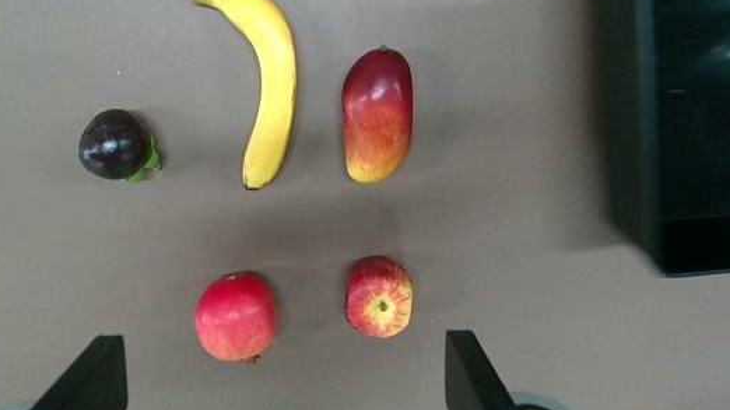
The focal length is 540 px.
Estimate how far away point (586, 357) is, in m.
0.581
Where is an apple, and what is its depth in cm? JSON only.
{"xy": [379, 294], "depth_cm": 49.1}
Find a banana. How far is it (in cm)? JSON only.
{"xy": [267, 83], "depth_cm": 47.6}
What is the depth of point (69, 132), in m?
0.511
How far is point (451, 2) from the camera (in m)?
0.501
